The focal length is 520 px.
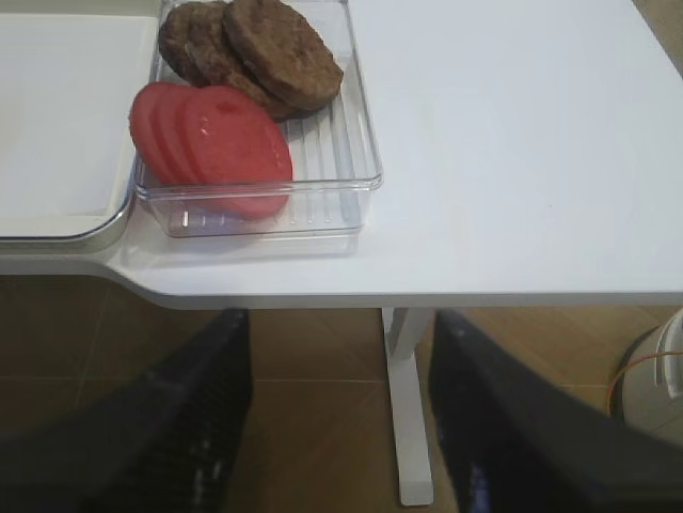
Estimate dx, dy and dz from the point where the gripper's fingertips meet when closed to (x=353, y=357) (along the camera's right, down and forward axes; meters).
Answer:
(0.020, 0.227, 1.000)

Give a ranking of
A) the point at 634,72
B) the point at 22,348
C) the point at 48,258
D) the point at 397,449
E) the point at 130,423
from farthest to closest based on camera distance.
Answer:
the point at 22,348 > the point at 397,449 > the point at 634,72 > the point at 48,258 > the point at 130,423

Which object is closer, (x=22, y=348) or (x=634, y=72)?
(x=634, y=72)

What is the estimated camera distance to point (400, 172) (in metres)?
0.362

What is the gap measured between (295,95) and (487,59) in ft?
0.634

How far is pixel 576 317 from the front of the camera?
1.226 metres

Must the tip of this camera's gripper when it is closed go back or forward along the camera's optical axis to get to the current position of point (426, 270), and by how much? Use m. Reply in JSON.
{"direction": "forward", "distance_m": 0.194}

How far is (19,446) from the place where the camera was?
2.44 inches

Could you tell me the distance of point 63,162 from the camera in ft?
1.114

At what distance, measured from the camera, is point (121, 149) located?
35.0 centimetres

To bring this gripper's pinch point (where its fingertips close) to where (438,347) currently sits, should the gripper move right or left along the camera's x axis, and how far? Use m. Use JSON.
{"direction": "right", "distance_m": 0.021}

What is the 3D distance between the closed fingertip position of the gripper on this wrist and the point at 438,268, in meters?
0.204

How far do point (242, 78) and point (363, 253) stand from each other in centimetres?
13.6

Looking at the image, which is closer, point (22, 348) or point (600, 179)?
point (600, 179)

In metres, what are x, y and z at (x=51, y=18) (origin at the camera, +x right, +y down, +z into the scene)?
(-0.238, -0.180, 0.426)

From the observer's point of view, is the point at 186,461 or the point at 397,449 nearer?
the point at 186,461

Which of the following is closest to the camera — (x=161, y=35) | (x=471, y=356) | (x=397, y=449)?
(x=471, y=356)

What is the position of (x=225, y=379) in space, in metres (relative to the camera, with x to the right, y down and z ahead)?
(-0.022, 0.026, 0.098)

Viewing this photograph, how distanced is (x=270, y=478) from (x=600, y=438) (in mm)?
1026

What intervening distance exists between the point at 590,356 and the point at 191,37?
44.49 inches

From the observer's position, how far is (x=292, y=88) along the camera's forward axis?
1.116 feet

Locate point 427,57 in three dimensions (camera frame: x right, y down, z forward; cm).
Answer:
(7.0, -15.4, 44.1)

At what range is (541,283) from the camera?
12.49 inches

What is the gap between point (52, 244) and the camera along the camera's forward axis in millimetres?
282

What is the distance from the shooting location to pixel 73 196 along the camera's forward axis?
0.324 meters

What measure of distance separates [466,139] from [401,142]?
49 mm

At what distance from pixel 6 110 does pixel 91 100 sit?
0.180 feet
